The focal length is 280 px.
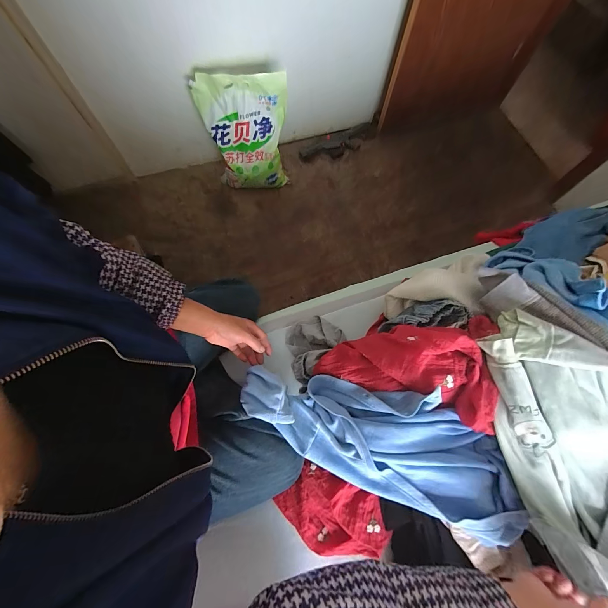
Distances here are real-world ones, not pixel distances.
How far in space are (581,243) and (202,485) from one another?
0.88 meters

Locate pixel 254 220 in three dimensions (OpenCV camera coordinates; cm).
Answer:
(-22.2, -37.3, 126.2)

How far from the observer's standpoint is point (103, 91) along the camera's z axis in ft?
3.71

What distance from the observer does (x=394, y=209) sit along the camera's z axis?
1.31 metres

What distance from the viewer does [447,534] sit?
1.529 ft

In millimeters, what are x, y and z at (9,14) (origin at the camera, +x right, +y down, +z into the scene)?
(-869, -851, 830)

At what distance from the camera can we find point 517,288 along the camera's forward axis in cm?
49.7

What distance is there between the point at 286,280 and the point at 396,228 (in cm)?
56.5

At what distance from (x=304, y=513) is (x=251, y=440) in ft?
0.58

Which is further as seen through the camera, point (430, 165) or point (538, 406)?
point (430, 165)

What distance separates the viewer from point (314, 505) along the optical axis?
0.52 m

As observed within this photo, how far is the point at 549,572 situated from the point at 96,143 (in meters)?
1.78

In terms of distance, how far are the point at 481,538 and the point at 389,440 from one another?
0.19 m

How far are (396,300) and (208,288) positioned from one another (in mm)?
410

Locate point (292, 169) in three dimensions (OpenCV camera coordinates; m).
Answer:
(-0.057, -0.675, 1.410)

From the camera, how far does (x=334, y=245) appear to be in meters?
1.25

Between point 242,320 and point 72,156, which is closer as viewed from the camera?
point 242,320

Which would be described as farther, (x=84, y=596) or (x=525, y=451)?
(x=525, y=451)

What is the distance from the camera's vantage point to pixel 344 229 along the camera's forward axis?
128.6 centimetres

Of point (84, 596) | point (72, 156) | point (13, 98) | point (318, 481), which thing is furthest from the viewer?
point (72, 156)

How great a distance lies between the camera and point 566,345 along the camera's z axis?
440 mm

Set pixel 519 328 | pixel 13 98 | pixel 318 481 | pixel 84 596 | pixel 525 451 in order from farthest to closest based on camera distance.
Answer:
1. pixel 13 98
2. pixel 318 481
3. pixel 519 328
4. pixel 525 451
5. pixel 84 596

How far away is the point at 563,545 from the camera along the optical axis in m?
0.38
